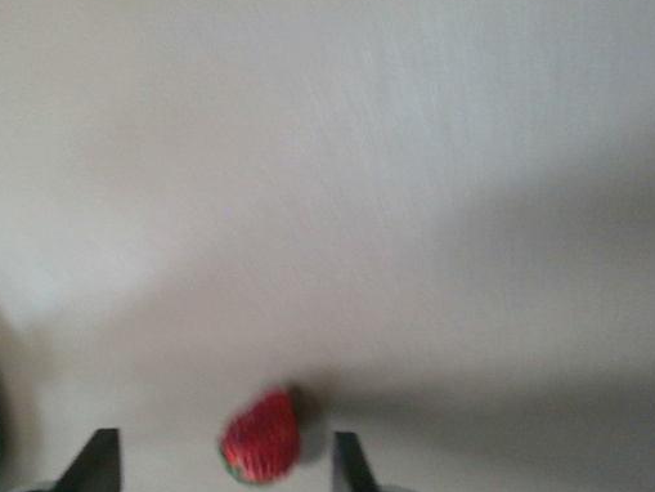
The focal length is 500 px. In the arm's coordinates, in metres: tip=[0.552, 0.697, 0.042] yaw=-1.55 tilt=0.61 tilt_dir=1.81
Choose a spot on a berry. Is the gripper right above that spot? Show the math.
Berry: at (263, 438)
Where the gripper would land: (266, 421)
Offset right in the image ≈ 0.002 m
Offset up in the image ≈ -0.004 m
Image right, in the arm's axes = (cos(yaw), sin(yaw)) = (cos(-1.55), sin(-1.55)) = (0.021, -1.000)
Image up, in the arm's axes = (-sin(yaw), cos(yaw)) = (1.000, 0.021)
Move = offset right · image right + offset up · image up = 0.002 · (0.021, -1.000) + (-0.004) · (1.000, 0.021) = (-0.004, -0.002) m
Target = tip + move = (0.552, 0.697) + (-0.004, -0.002) = (0.548, 0.695) m
Distance to move = √((-0.004)² + (-0.002)²) = 0.004 m
Lined up (within 0.02 m)? 0.004 < 0.02, so yes
